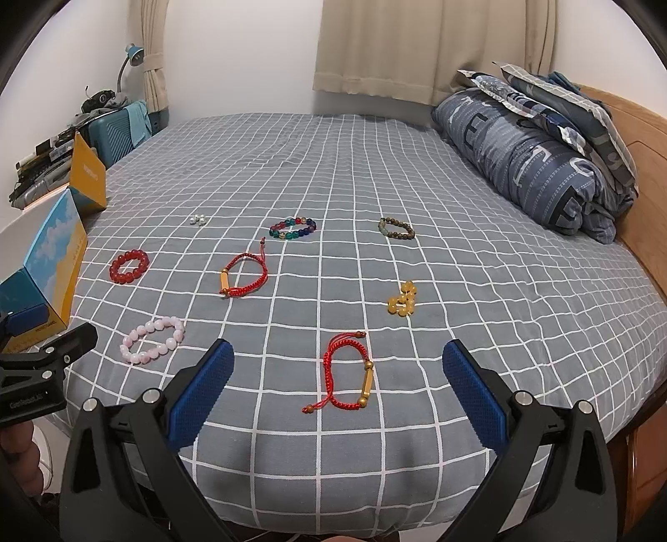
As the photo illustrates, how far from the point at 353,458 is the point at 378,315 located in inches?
6.01

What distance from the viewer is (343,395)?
0.195 m

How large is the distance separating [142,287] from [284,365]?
225 millimetres

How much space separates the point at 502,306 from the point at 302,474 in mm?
303

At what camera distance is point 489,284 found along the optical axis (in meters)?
0.325

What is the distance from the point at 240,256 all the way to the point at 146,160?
835 millimetres

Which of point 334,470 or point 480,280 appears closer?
point 334,470

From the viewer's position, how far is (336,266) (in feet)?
1.061

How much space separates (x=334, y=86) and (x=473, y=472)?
4.046 feet

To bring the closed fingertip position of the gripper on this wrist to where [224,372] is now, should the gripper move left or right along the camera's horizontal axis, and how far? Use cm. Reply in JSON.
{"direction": "left", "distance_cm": 5.1}

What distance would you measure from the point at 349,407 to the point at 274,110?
1.289m

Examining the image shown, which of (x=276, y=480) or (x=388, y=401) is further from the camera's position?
(x=388, y=401)

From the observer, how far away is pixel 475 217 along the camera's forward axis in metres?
0.492

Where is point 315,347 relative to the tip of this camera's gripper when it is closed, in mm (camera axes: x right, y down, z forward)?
(-24, 35, 104)

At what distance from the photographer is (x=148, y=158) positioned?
72.1cm

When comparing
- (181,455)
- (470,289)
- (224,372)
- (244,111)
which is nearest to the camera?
(224,372)

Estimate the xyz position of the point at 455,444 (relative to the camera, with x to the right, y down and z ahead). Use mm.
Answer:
(95, 143, 162)

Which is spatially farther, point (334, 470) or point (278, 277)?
point (278, 277)

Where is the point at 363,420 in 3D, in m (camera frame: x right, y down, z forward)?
(0.018, 0.117, 0.178)

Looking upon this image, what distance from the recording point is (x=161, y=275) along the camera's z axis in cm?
28.3

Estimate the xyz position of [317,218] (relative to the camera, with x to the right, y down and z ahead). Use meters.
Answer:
(-0.038, -0.088, 0.419)

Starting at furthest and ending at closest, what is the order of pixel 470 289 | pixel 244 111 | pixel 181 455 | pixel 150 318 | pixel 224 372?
1. pixel 244 111
2. pixel 470 289
3. pixel 150 318
4. pixel 181 455
5. pixel 224 372

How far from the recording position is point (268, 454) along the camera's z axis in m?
0.150

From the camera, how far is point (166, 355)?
0.204m

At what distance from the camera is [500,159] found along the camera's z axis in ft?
2.019

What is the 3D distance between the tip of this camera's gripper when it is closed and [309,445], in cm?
10.0

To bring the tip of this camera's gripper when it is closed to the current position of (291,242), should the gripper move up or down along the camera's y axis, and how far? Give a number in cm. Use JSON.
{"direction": "up", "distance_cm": 7.9}
